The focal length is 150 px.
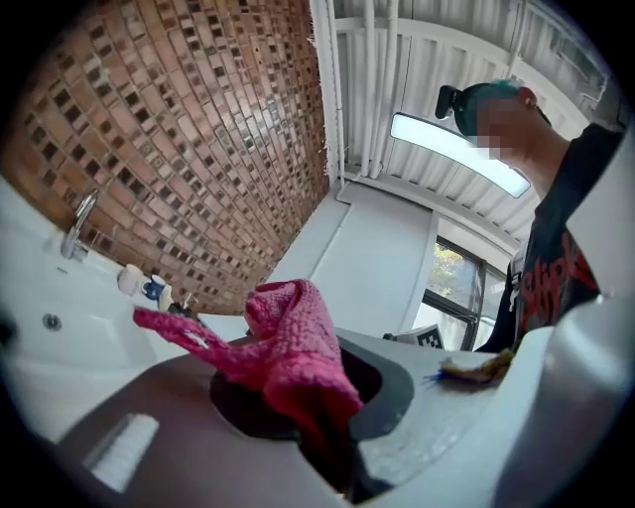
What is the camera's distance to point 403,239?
1.505 metres

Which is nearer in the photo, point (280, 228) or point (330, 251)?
point (280, 228)

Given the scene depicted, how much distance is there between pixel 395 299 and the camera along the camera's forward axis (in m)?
1.266

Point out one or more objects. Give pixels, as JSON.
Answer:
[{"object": "cloth", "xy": [293, 347]}]

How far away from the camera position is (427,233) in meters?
1.503

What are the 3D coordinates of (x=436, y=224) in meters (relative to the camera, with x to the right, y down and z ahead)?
(1.368, -0.330, 1.515)

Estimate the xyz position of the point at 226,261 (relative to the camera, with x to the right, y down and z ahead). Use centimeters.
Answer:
(-63.8, 6.1, 92.2)

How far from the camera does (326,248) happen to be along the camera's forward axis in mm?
1544

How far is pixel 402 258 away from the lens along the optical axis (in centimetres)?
141.8

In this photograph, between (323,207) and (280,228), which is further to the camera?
(323,207)

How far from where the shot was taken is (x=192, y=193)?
1.832ft

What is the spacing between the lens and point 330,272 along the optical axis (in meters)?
1.446

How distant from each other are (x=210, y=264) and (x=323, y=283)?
955 mm

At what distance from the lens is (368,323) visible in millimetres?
1210

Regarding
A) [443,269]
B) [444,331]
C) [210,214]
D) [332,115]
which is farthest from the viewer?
[443,269]

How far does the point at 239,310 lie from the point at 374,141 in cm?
208.7

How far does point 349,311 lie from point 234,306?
101.2 centimetres

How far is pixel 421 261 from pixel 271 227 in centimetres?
148.8
